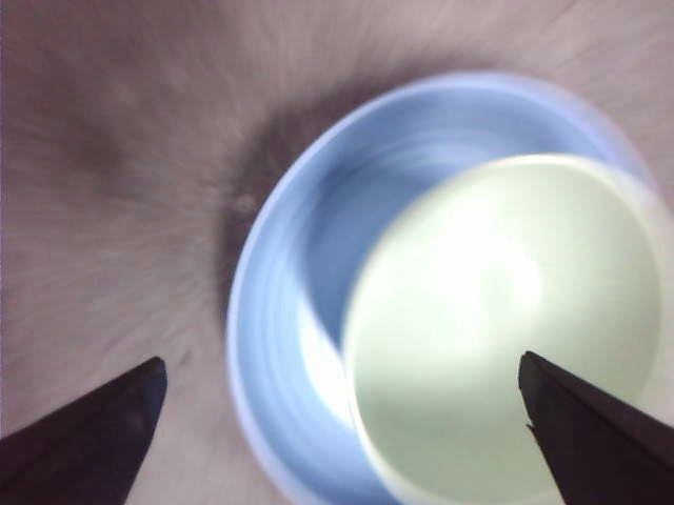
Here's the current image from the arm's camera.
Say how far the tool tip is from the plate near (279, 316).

8.3 cm

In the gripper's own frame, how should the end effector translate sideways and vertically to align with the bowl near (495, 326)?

Right by 7.2 cm, down by 4.3 cm

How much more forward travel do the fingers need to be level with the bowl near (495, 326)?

9.9 cm

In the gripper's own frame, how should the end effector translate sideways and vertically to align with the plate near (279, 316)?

Left by 2.9 cm, down by 2.4 cm

